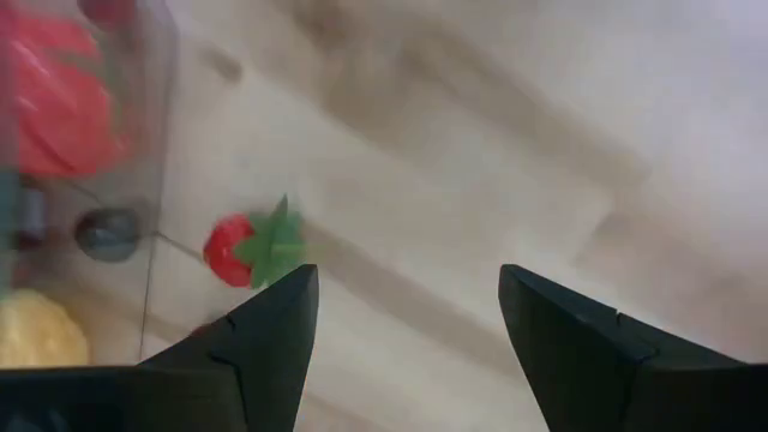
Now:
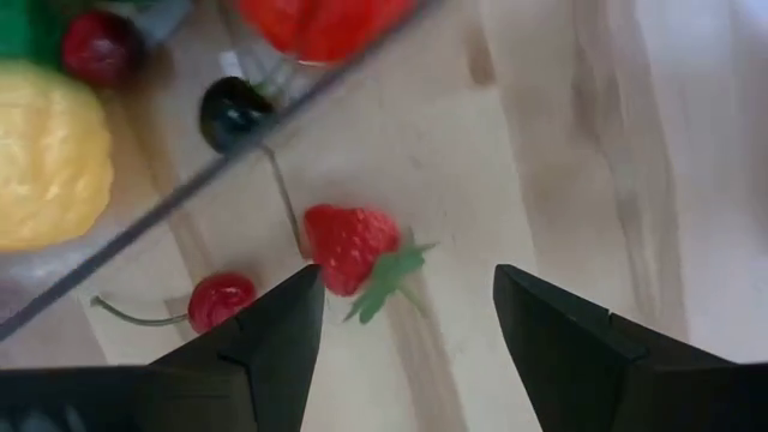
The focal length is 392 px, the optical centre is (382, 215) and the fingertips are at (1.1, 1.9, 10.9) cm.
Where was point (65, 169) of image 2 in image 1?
[32, 342]
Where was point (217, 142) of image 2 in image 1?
[115, 257]
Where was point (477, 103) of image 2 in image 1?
[244, 93]
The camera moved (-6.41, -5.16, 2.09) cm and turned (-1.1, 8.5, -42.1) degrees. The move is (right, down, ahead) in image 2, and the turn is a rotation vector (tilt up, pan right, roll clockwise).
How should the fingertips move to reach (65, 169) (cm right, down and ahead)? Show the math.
In image 1: (32, 342)
Lens distortion: small
With the camera's turn undone = (32, 342) rotated by (1.1, -8.5, 42.1) degrees = (-78, 20)
Parallax in y = 20 - 169 = -149 px
Pixels from centre = 20 - 215 = -195 px
Depth = (focal length × move down - pixels from centre × move ahead) / parallax = (392 × (-5.16) - (-195) × 2.09) / (-149) = (-2022.72 - (-407.55)) / (-149) = -1615.17 / (-149) = 10.8 cm
Right of the camera ≈ -8.9 cm
Down from the camera ≈ -1.3 cm
From the fingertips = (right, down, depth) - fingertips = (-8.9, -1.3, 10.8) - (1.1, 1.9, 10.9) = (-10.0, -3.2, -0.1) cm
Would closing now pinch that exact spot? no
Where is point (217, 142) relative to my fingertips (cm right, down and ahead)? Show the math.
In image 1: (115, 257)
Lens distortion: small
With the camera's turn undone = (115, 257) rotated by (1.1, -8.5, 42.1) degrees = (74, 19)
Parallax in x = 74 - 217 = -143 px
Pixels from centre = 74 - 382 = -308 px
Depth = (focal length × move right - pixels from centre × move ahead) / parallax = (392 × (-6.41) - (-308) × 2.09) / (-143) = (-2512.72 - (-643.72)) / (-143) = -1869 / (-143) = 13.1 cm
Right of the camera = (x - centre x) × depth / focal length = (217 - 382) × 13.1 / 392 = -5.5 cm
Down from the camera = (y - centre y) × depth / focal length = (142 - 215) × 13.1 / 392 = -2.4 cm
From the fingertips = (right, down, depth) - fingertips = (-5.5, -2.4, 13.1) - (1.1, 1.9, 10.9) = (-6.6, -4.3, 2.2) cm
Would closing now pinch that exact spot? no
